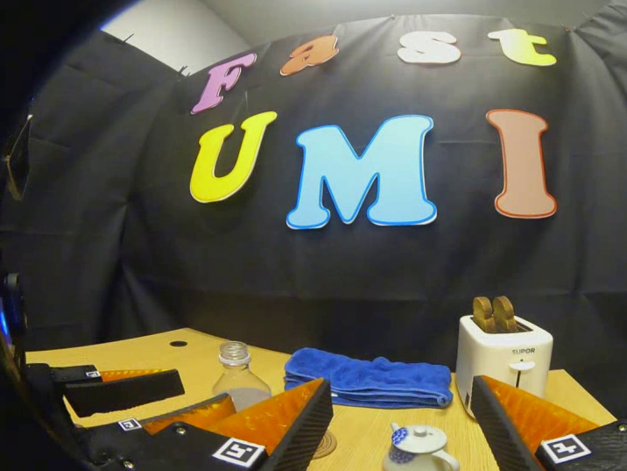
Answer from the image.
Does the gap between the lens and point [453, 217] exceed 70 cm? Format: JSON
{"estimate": false}
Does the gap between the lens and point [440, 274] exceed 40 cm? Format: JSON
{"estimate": true}
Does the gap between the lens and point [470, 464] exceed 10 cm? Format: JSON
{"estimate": true}
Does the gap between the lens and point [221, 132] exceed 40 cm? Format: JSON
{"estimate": true}
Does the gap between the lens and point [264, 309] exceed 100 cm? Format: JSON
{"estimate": false}
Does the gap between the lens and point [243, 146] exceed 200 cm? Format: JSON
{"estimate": false}
